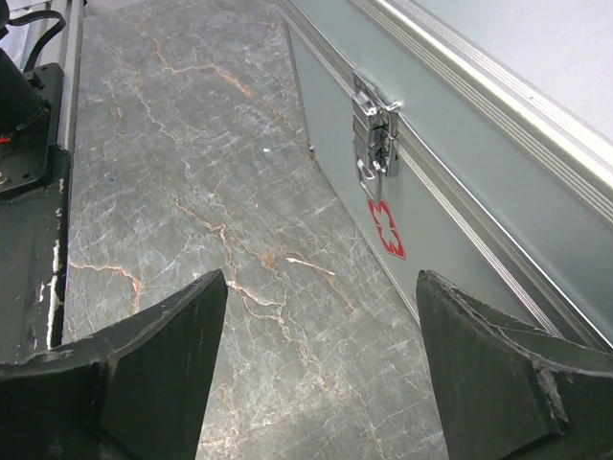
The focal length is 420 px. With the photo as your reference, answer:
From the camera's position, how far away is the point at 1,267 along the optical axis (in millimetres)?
301

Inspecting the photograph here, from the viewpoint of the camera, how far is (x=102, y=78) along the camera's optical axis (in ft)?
1.476

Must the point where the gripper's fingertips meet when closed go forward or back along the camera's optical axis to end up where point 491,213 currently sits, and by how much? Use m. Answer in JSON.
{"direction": "back", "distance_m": 0.034}

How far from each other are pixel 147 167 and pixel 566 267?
0.323 meters

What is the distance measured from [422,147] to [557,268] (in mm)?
62

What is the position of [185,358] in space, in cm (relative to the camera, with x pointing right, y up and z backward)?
(-3.1, -3.3, -10.6)

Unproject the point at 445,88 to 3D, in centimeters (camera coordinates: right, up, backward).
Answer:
(4.0, 4.1, -11.7)

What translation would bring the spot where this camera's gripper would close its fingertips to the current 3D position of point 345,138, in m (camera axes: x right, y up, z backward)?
(0.016, 0.067, -0.075)

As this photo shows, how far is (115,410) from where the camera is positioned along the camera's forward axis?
2.84 inches

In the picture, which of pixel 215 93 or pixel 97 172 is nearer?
pixel 97 172

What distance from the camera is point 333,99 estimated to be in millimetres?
217

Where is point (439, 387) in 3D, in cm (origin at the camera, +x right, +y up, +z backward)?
(3.9, -4.6, -11.9)

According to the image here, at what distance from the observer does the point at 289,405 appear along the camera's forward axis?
0.698 ft

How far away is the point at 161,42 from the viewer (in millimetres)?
478

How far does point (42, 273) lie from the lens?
0.293 m

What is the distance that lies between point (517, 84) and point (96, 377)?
0.106 metres

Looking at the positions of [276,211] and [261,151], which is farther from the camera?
[261,151]

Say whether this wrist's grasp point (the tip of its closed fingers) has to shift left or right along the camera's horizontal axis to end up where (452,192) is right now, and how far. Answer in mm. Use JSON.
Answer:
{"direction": "right", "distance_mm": 43}

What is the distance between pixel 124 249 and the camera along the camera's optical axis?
0.296 m

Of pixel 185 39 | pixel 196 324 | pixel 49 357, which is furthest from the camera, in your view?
pixel 185 39

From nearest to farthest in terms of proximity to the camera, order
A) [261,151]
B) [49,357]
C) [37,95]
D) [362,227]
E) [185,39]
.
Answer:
1. [49,357]
2. [362,227]
3. [261,151]
4. [37,95]
5. [185,39]

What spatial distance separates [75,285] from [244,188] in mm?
133

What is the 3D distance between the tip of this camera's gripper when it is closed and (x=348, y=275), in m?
0.107

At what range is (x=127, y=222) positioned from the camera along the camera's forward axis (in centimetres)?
31.1

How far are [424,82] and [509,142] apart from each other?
0.040 meters

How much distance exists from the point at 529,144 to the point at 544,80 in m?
0.018

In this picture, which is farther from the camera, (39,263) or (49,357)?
(39,263)
